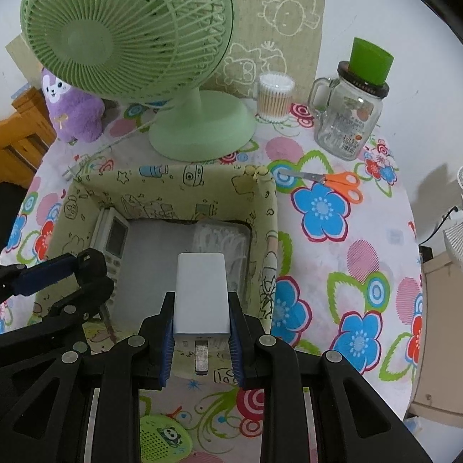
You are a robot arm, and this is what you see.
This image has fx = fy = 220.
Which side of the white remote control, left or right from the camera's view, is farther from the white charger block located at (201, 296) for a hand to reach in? left
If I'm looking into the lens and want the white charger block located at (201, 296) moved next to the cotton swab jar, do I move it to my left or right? left
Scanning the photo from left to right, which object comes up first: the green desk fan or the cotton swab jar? the green desk fan
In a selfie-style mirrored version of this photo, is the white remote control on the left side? no
